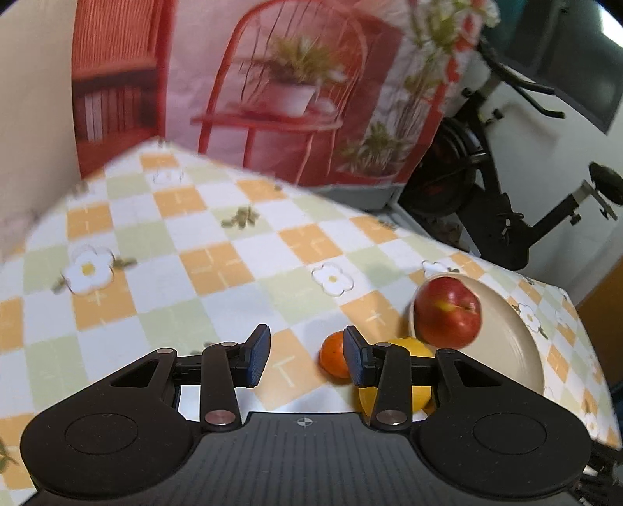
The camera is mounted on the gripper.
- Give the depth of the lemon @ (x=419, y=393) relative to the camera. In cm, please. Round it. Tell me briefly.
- In camera coordinates, the lemon @ (x=419, y=393) has a depth of 18 cm.
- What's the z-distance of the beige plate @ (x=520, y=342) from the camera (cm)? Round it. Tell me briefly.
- The range from the camera to the beige plate @ (x=520, y=342) is 28 cm.
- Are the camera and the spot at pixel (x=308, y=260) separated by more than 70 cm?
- no
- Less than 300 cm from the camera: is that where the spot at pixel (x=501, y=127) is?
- yes
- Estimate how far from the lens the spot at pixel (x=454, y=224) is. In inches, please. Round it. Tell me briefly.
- The z-distance from the camera to the spot at pixel (x=454, y=224) is 51 in.
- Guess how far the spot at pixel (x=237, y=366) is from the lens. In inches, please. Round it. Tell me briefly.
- The spot at pixel (x=237, y=366) is at a depth of 4 in.
